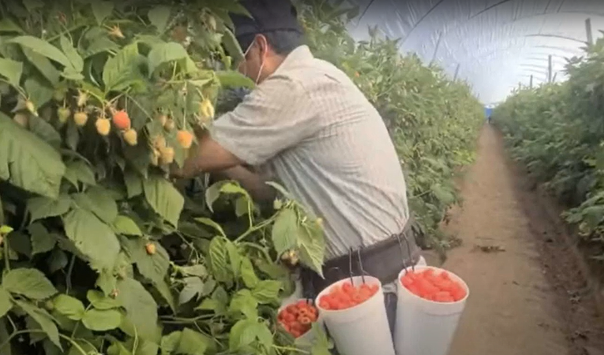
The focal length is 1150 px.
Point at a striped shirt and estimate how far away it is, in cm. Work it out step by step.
Position in the image: (321, 150)
Opposite edges: (263, 81), (395, 232)
Span in the image = √((395 − 263)² + (232 − 81)²) = 201 px
Actual span ≈ 50.9 cm
Distance = focal length × actual span / span in the image = 1150 × 50.9 / 201 = 291.2 cm
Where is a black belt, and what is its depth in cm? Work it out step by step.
Position in the image: (366, 262)
Opposite edges: (303, 285), (416, 244)
Span in the image = √((416 − 303)² + (285 − 244)²) = 120 px
Actual span ≈ 31.6 cm
Distance = focal length × actual span / span in the image = 1150 × 31.6 / 120 = 302.8 cm
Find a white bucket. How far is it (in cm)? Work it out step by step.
Position in the image: (309, 334)
Opposite edges: (295, 299), (310, 351)
Span in the image = √((310 − 295)² + (351 − 299)²) = 54 px
Actual span ≈ 12.7 cm
Distance = focal length × actual span / span in the image = 1150 × 12.7 / 54 = 270.5 cm
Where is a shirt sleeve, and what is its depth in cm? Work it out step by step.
Position in the image: (266, 121)
Opposite edges: (222, 145), (310, 97)
Span in the image = √((310 − 222)² + (145 − 97)²) = 100 px
Actual span ≈ 24.5 cm
Distance = focal length × actual span / span in the image = 1150 × 24.5 / 100 = 281.8 cm
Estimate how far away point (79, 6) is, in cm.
236.3
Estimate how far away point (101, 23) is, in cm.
236.2
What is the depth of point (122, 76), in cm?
222.1
